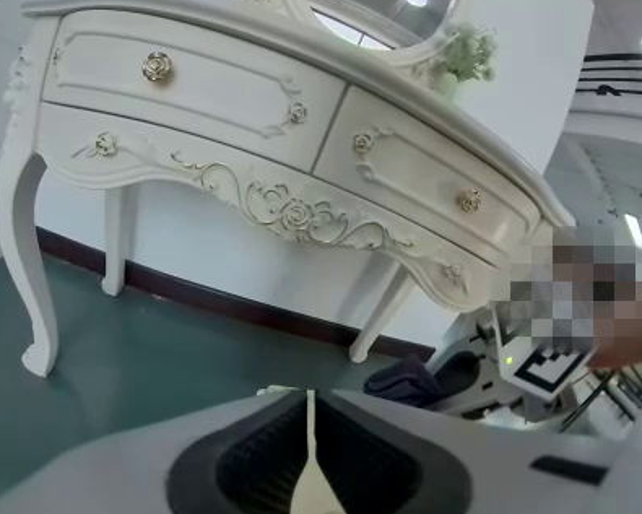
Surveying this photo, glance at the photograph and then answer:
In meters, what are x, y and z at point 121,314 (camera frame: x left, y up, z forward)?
(0.648, -0.185, 0.638)

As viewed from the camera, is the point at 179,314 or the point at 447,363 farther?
the point at 179,314

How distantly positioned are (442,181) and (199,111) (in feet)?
1.037

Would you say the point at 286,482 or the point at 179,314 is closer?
the point at 286,482

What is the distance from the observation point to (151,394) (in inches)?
19.67

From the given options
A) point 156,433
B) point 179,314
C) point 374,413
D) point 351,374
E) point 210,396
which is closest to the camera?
point 156,433

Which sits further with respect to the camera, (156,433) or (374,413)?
(374,413)

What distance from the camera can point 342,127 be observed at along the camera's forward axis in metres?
0.278

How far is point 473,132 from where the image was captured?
0.877 ft

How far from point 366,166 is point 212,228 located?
59.8 cm

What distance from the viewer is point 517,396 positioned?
167mm

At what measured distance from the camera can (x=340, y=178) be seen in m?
0.302

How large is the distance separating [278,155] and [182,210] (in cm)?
56.9

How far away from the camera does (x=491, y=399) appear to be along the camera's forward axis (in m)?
0.183

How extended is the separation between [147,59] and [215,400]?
0.737 m

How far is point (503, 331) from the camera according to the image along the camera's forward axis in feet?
0.605

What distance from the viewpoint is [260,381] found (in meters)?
0.700

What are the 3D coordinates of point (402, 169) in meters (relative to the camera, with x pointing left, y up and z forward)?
(-0.106, 0.113, 0.303)

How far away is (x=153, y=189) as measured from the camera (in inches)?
25.76

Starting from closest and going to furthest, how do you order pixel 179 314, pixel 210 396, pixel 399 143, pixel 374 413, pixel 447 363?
pixel 374 413
pixel 447 363
pixel 399 143
pixel 210 396
pixel 179 314

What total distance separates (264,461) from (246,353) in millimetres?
778

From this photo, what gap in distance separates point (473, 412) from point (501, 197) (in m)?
0.288

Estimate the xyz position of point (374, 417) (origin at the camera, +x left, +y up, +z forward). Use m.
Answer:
(-0.020, -0.058, 0.079)
